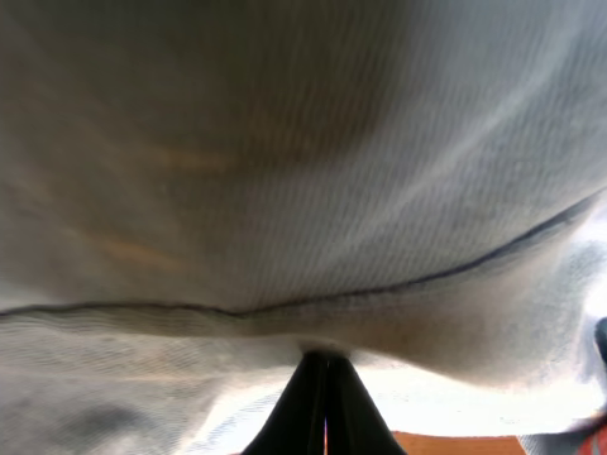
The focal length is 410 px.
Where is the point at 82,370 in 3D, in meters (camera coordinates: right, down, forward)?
(-0.048, 0.032, 0.093)

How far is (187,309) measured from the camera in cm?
8.5

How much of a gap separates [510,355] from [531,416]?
0.03 meters

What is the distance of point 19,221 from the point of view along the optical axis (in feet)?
0.23

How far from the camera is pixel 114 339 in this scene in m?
0.09

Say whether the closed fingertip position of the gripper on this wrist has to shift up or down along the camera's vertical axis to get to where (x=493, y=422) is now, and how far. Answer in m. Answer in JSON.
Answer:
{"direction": "down", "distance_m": 0.021}

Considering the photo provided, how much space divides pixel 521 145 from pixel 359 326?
47 millimetres

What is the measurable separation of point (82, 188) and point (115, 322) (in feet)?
0.10

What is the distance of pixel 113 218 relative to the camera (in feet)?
0.24

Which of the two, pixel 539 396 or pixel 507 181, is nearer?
pixel 507 181

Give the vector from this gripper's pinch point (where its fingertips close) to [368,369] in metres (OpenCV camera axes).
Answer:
(0.010, -0.001, 0.000)

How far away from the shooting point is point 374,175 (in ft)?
0.21

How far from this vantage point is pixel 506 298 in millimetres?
83

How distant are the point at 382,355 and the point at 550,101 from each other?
2.41 inches

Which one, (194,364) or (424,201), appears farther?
(194,364)

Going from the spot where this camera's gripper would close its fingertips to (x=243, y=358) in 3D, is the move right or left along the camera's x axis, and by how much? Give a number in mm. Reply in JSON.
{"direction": "left", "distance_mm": 18}

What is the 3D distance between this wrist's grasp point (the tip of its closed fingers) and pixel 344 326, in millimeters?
16

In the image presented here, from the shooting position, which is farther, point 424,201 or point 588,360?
point 588,360

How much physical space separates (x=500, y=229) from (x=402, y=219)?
1.8cm

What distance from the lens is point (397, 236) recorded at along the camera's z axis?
0.07 m

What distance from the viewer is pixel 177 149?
63 millimetres

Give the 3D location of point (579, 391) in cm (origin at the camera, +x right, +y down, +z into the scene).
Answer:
(6.9, 4.1, 9.7)

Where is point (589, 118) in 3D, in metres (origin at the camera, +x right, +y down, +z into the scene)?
(0.044, -0.017, 0.059)

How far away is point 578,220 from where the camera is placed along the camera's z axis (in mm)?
71

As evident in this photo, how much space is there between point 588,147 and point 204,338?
0.08 metres
